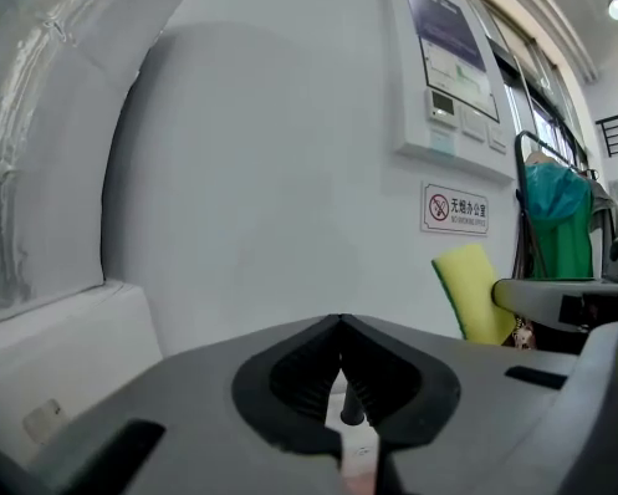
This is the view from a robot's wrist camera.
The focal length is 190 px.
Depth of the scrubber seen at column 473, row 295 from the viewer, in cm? 11.8cm
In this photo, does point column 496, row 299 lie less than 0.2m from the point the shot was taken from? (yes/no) yes
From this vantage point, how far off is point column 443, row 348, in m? 0.059m
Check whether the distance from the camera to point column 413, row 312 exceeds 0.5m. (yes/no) no
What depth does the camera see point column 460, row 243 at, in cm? 39.0cm
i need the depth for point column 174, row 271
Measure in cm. 32.9cm
